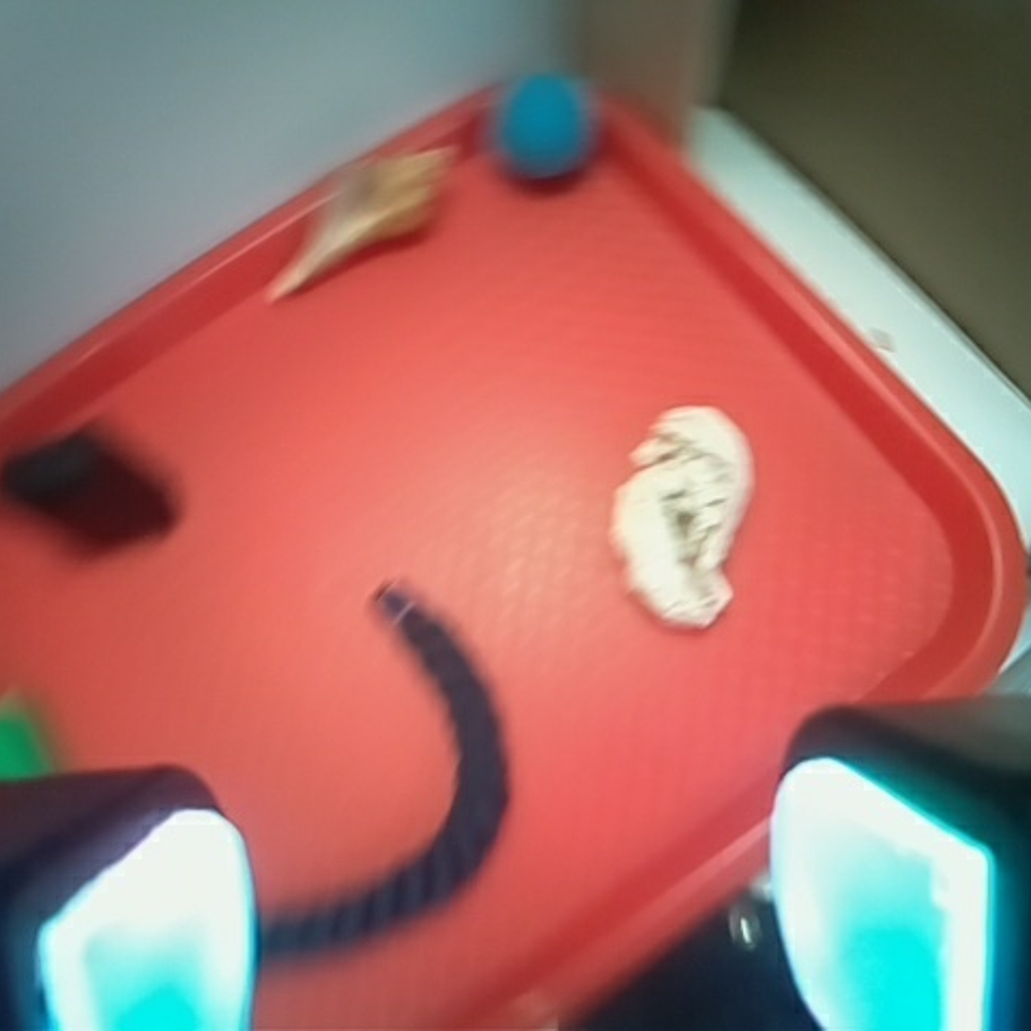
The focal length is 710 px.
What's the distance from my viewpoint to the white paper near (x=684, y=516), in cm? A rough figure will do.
24 cm from the camera.
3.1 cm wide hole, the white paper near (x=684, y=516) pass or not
No
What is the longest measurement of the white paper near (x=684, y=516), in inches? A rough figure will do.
3 in end to end.
